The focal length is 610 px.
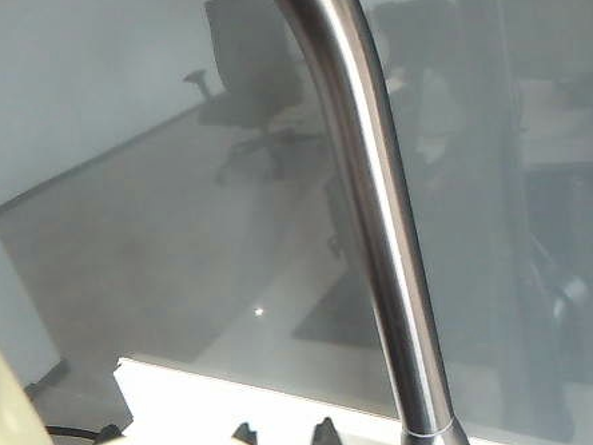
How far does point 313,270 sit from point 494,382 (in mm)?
122

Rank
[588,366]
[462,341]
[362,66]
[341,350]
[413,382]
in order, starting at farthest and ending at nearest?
[341,350], [462,341], [588,366], [413,382], [362,66]

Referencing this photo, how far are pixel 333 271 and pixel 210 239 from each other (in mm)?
91

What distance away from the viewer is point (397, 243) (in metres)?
0.23

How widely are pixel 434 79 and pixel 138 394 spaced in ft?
1.22

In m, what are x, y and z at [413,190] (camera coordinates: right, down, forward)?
(0.059, -0.016, 0.302)

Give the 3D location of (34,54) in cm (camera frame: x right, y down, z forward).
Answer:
(-16.9, -10.9, 40.7)

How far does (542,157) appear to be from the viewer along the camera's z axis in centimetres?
25.7

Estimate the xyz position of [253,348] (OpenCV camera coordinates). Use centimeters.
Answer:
(-3.0, 8.8, 43.3)

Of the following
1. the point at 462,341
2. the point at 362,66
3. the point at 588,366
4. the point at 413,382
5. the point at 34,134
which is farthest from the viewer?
the point at 34,134

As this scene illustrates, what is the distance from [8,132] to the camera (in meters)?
0.46

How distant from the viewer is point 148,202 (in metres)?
0.42

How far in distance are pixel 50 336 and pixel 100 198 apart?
0.654 ft

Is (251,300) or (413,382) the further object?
(251,300)

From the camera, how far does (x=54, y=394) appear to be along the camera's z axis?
2.064 ft

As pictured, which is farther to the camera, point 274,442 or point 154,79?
point 274,442

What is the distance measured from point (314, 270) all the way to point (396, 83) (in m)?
0.13

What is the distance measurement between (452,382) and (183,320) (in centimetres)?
20.7

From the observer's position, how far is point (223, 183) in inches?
14.58

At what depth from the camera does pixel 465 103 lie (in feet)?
0.87

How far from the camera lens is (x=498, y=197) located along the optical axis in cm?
27.8

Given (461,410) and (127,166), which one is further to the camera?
(127,166)

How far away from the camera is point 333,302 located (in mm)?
371
